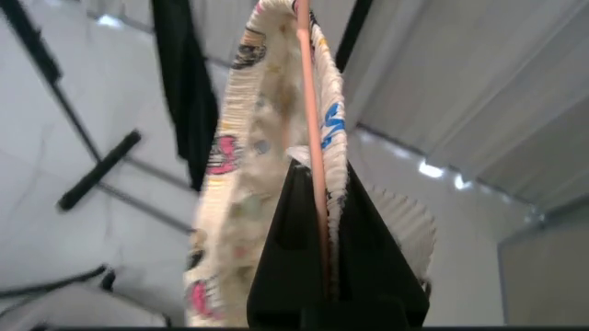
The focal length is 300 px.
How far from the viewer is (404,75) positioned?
1260mm

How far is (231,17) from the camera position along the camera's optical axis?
1.398 m

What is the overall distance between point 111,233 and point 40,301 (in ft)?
1.180

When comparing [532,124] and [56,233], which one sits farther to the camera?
[532,124]

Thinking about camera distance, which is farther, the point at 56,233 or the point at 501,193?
the point at 501,193

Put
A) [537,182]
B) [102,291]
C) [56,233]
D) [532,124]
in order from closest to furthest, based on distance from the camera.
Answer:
[102,291] < [56,233] < [532,124] < [537,182]

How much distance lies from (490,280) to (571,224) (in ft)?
1.249

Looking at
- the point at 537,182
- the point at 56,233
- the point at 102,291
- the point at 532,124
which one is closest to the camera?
the point at 102,291

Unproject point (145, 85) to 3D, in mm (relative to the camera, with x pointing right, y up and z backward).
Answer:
(-713, 390, -1427)

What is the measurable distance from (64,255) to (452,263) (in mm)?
1466

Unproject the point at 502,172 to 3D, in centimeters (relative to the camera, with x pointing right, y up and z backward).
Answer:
(103.5, -3.3, -145.7)

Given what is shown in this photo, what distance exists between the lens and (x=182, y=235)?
42.84 inches

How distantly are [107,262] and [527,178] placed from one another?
72.68 inches

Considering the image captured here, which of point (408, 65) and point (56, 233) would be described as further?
point (408, 65)

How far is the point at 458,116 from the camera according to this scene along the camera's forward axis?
129.9 centimetres

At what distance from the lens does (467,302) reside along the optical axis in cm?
117.8

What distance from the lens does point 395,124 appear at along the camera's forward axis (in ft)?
4.844

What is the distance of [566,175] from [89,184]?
2.026 m

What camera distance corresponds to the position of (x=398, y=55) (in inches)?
47.44

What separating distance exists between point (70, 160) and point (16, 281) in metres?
0.452

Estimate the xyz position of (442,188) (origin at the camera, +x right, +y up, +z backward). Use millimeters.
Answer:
(742, -112, -1479)

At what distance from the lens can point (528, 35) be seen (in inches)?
38.60

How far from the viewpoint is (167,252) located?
1.047 metres
